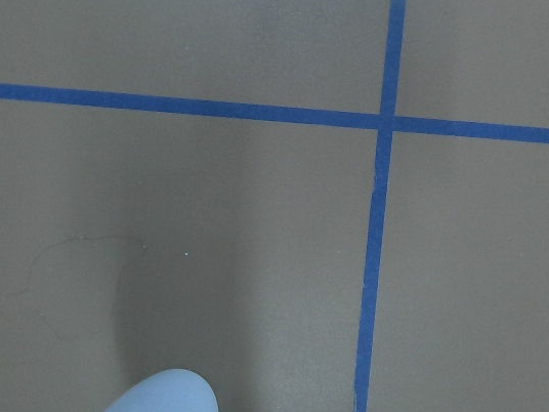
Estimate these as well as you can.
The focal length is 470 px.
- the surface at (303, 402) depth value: 330mm.
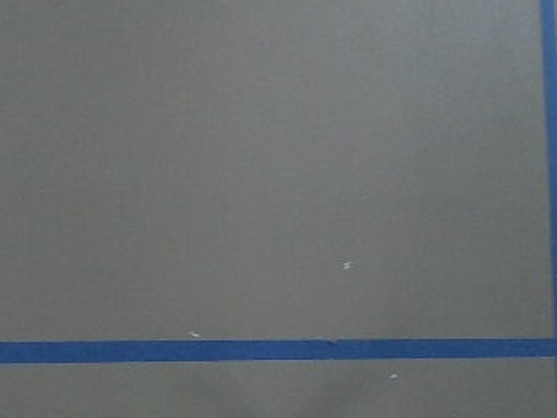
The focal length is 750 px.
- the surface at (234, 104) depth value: 405mm.
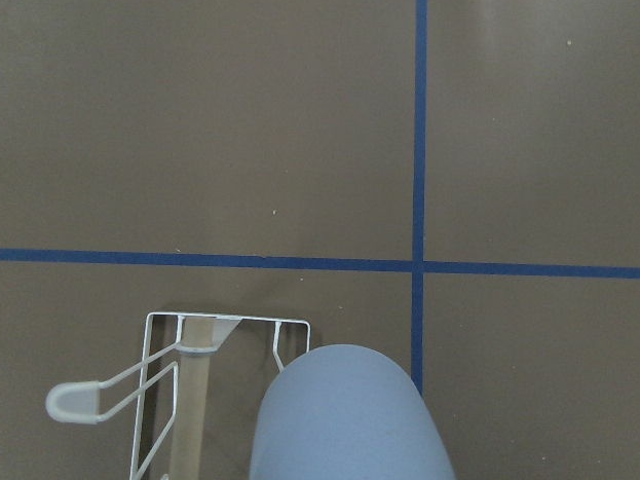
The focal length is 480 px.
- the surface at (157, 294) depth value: 402mm.
